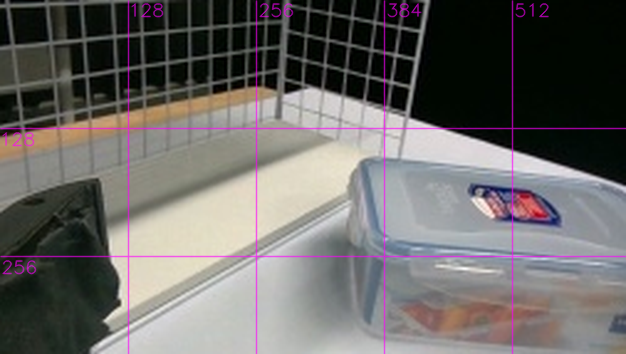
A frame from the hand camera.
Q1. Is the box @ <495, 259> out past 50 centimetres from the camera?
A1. No

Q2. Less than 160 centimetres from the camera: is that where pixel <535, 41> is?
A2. Yes

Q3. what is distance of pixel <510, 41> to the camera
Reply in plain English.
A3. I'd say 81.4 centimetres.

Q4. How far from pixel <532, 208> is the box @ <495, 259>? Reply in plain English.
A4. Around 7.0 centimetres, point to point.

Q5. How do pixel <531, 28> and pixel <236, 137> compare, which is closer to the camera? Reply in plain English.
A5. That would be pixel <236, 137>.

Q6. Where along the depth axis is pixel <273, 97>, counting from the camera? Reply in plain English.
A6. 73.5 centimetres, roughly.

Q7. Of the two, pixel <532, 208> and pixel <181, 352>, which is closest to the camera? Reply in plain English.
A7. Pixel <181, 352> is closest.

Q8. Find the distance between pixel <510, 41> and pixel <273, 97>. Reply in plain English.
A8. 37.8 centimetres

